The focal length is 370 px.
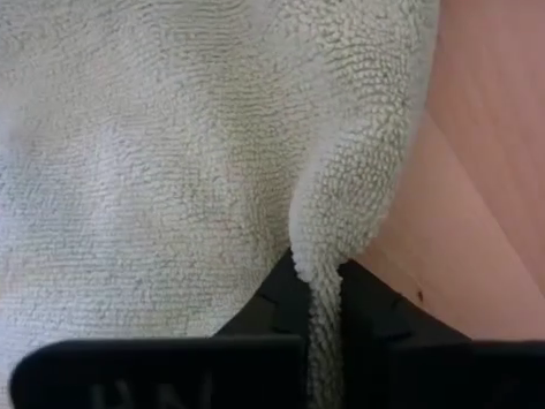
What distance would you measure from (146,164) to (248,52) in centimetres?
4.8

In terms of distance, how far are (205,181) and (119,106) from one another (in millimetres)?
44

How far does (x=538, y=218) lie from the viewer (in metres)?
0.092

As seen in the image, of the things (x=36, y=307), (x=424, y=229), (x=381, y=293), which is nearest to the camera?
(x=381, y=293)

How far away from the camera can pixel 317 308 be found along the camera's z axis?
82 mm

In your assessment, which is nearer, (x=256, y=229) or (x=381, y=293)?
(x=381, y=293)

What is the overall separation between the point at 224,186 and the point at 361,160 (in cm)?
4.3

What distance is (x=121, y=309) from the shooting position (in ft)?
0.390

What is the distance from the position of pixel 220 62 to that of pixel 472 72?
0.075 metres

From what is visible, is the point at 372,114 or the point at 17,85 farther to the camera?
the point at 17,85

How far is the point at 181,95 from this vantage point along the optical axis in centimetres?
12.2

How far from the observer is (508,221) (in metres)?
0.094

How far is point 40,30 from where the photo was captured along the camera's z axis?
13.9 centimetres

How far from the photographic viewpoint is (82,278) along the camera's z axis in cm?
12.4

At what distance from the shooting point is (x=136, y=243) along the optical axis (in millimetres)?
119

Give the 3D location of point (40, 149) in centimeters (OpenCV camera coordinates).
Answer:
(-8.4, -2.0, 13.7)

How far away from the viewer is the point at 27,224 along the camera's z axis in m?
0.132

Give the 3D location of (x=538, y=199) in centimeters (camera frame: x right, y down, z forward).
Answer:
(6.8, -0.1, 9.2)

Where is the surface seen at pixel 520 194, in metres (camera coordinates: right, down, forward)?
(0.064, -0.003, 0.094)

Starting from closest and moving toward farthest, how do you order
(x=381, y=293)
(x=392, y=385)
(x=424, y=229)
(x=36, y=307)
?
1. (x=392, y=385)
2. (x=381, y=293)
3. (x=424, y=229)
4. (x=36, y=307)

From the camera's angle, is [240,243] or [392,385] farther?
[240,243]

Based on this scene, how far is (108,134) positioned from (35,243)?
1.80 inches

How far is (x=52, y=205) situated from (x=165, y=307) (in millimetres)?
56
